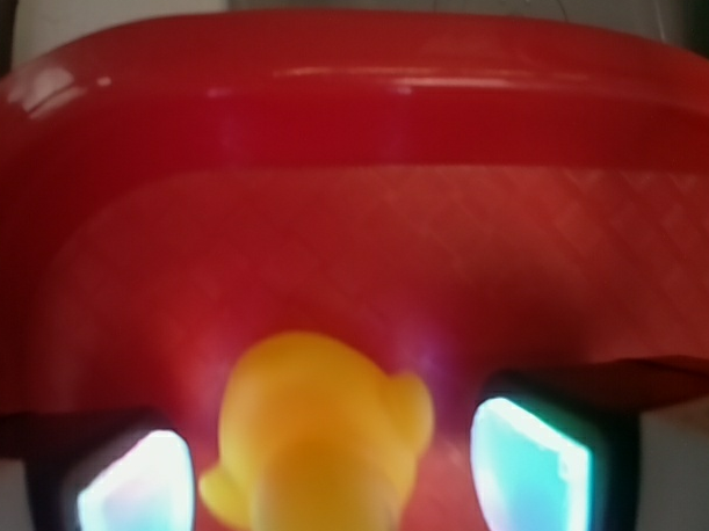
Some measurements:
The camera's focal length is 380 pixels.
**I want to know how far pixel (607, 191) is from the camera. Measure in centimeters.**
About 8.3 centimeters from the camera.

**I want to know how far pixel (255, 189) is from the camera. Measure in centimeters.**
About 7.5 centimeters from the camera.

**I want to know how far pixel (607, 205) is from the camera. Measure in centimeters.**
About 8.4 centimeters from the camera.

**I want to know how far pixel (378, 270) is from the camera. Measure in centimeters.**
About 7.8 centimeters from the camera.

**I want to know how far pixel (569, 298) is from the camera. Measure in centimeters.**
About 8.4 centimeters from the camera.

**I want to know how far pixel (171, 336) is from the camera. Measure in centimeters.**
About 7.3 centimeters from the camera.

